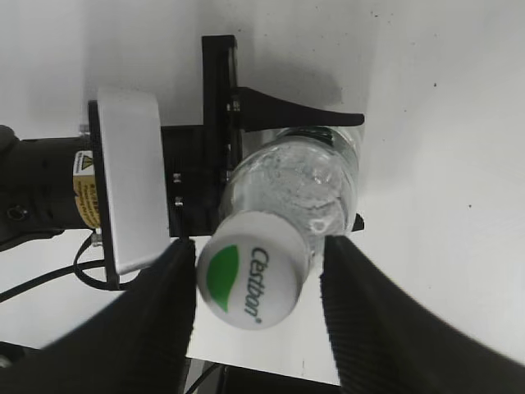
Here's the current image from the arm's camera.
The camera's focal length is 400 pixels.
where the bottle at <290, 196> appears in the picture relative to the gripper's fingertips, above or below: Above.
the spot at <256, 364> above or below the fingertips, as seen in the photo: Below.
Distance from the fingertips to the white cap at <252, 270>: 1.5 cm.
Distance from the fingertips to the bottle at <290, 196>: 3.4 cm.
